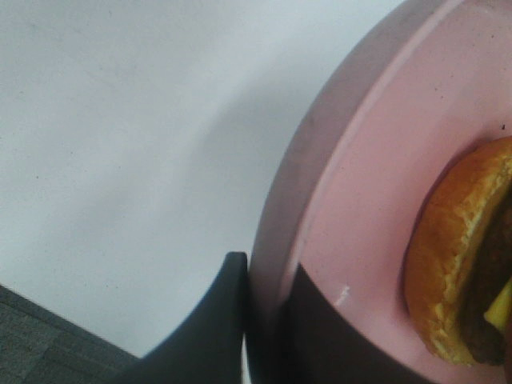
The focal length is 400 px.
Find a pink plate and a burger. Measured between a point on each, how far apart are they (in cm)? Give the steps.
Pink plate: at (360, 201), depth ≈ 13.1 cm
Burger: at (469, 256), depth ≈ 13.5 cm
Offset in the image plane ≈ 4.1 cm
Depth offset = 13.5 − 13.1 = 0.4 cm
Distance = √(offset in the image plane² + depth offset²) = √(4.1² + 0.4²) = 4.1 cm
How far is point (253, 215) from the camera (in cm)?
31.9
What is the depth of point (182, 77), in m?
0.27
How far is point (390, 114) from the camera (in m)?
0.12
